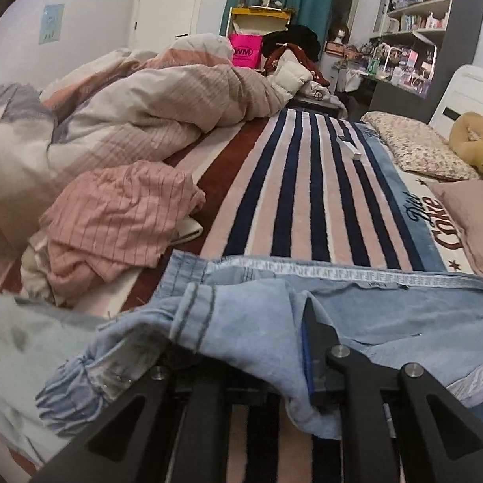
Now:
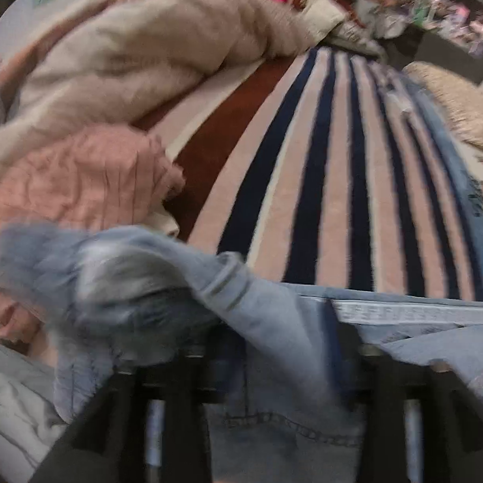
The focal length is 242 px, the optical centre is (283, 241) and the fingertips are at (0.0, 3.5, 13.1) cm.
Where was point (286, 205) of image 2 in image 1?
[269, 217]
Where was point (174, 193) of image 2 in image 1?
[196, 209]
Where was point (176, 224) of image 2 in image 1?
[200, 225]
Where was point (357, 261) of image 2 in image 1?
[318, 248]
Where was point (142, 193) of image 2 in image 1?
[184, 201]
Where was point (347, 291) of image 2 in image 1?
[312, 263]
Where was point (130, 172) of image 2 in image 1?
[179, 187]
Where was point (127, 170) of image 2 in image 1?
[178, 185]
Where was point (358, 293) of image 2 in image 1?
[319, 263]
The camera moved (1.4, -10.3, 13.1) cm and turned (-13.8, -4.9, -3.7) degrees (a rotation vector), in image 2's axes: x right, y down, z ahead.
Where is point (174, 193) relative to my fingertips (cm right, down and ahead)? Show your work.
In image 1: (196, 209)
Lens distortion: noticeable, but triangulation still works here
Corrected for the turn = (196, 209) rotated by (13.8, 4.9, 3.7) degrees = (218, 143)
Shift in y = 143 − 193 = -50 px
Pixels from centre = 143 − 241 = -98 px
Depth = (focal length × move down − pixels from centre × move ahead) / shift = (242 × (-10.3) − (-98) × 13.1) / (-50) = (-2492.6 − (-1283.8)) / (-50) = -1208.8 / (-50) = 24.2 cm
Right of the camera ≈ -11.9 cm
Down from the camera ≈ -5.3 cm
From the fingertips = (right, down, depth) − fingertips = (-11.9, -5.3, 24.2) − (0.0, 3.5, 13.1) = (-11.9, -8.8, 11.1) cm
If I closed now, would that point be between the fingertips? no
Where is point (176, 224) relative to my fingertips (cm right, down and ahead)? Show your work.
In image 1: (200, 225)
Lens distortion: small
Corrected for the turn = (200, 225) rotated by (13.8, 4.9, 3.7) degrees = (222, 161)
Shift in y = 161 − 224 = -63 px
Pixels from centre = 161 − 241 = -80 px
Depth = (focal length × move down − pixels from centre × move ahead) / shift = (242 × (-10.3) − (-80) × 13.1) / (-63) = (-2492.6 − (-1048)) / (-63) = -1444.6 / (-63) = 22.9 cm
Right of the camera ≈ -10.9 cm
Down from the camera ≈ -1.8 cm
From the fingertips = (right, down, depth) − fingertips = (-10.9, -1.8, 22.9) − (0.0, 3.5, 13.1) = (-10.9, -5.3, 9.8) cm
If I closed now, would that point be between the fingertips? no
